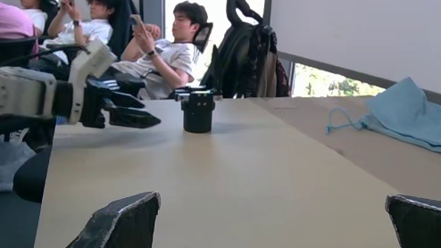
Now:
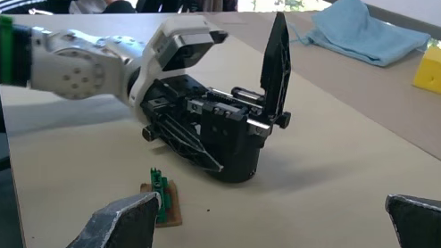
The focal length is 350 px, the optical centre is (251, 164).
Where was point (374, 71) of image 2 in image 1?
[437, 158]
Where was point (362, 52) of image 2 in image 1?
[421, 137]
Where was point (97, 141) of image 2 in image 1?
hidden
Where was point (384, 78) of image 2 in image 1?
out of view
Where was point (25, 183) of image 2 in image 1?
out of view
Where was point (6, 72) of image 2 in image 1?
moved
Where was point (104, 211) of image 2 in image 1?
on the gripper
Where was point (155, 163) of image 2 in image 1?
out of view
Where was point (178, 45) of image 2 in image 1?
moved
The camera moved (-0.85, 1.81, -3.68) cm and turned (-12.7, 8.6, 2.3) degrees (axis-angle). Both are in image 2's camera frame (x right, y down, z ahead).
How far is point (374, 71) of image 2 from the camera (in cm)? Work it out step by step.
Match in image 1: (437, 158)
Lens distortion: small
Without the rotation = (437, 158) rotated by (12.7, -8.6, -2.3) degrees = (377, 75)
Shift in y = 75 - 71 = 4 px, too small to triangulate
Depth ≈ 57.8 cm
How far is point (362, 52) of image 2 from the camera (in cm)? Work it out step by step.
Match in image 1: (421, 137)
Lens distortion: small
Without the rotation = (421, 137) rotated by (12.7, -8.6, -2.3) degrees = (363, 54)
Shift in y = 54 - 52 = 2 px, too small to triangulate
Depth ≈ 61.4 cm
